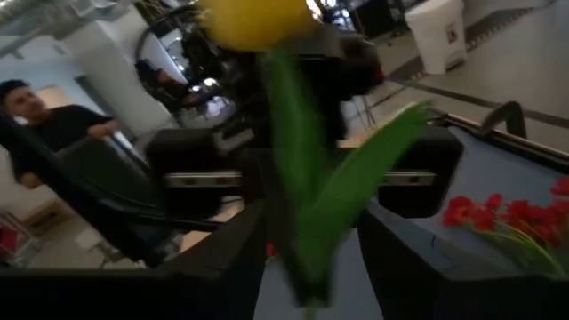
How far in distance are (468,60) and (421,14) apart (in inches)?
25.27

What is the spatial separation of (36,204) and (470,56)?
569.9 cm

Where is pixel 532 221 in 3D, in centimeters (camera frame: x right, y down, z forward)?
(31.2, 7.7, 36.2)

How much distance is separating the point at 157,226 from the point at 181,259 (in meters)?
0.607

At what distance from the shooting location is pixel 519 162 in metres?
0.479

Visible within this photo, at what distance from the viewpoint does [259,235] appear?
8.9 cm

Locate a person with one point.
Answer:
(49, 125)

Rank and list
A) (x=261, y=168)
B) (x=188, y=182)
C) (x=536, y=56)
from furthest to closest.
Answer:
(x=536, y=56) → (x=188, y=182) → (x=261, y=168)

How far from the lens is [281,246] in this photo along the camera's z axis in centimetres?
12.7

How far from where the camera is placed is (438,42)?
8.314 ft

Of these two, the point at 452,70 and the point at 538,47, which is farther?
the point at 452,70

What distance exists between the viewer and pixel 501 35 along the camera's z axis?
2.701m

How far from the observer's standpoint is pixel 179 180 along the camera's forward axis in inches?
7.08

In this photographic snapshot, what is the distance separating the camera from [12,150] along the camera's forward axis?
47.2cm

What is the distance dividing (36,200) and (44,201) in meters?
0.089

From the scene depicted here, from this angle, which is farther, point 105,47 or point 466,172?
point 105,47

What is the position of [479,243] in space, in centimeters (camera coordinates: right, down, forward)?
(27.2, 11.5, 40.3)

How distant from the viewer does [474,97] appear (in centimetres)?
214.9
